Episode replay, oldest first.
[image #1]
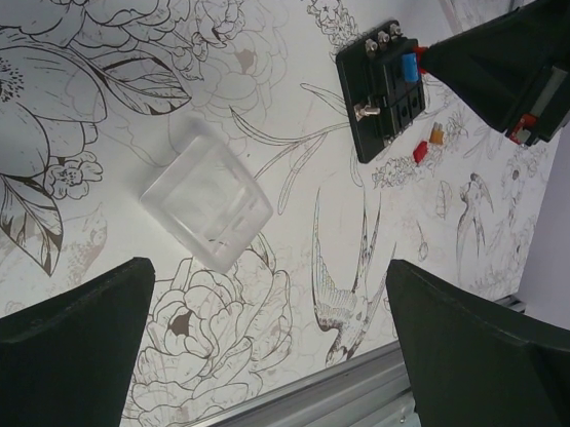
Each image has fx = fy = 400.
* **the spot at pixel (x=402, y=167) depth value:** 35.6cm
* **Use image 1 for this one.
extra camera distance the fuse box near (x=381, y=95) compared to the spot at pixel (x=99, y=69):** 11.0cm
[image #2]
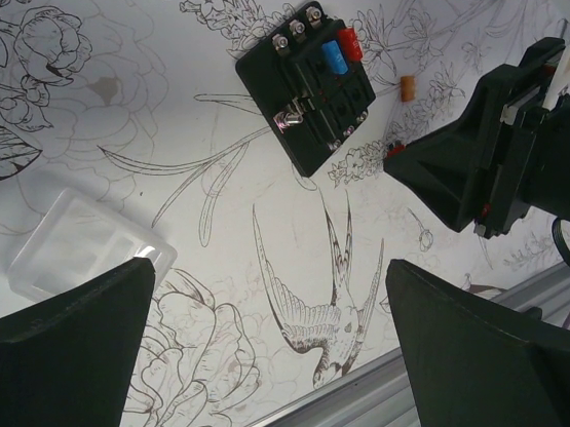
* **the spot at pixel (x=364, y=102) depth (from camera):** 26.0cm
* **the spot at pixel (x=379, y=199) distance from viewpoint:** 31.7cm
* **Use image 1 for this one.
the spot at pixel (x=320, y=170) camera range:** 28.3cm
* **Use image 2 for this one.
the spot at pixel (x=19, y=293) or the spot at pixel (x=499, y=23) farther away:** The spot at pixel (x=499, y=23)
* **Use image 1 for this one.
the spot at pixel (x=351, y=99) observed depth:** 27.9cm
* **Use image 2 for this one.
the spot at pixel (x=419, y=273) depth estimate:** 12.4cm
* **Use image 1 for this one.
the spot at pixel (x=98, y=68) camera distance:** 17.0cm
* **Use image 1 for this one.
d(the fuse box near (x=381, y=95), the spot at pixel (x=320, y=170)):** 6.6cm
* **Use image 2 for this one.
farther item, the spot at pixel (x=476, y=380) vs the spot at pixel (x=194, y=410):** The spot at pixel (x=194, y=410)
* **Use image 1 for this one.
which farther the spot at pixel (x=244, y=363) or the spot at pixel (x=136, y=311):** The spot at pixel (x=244, y=363)
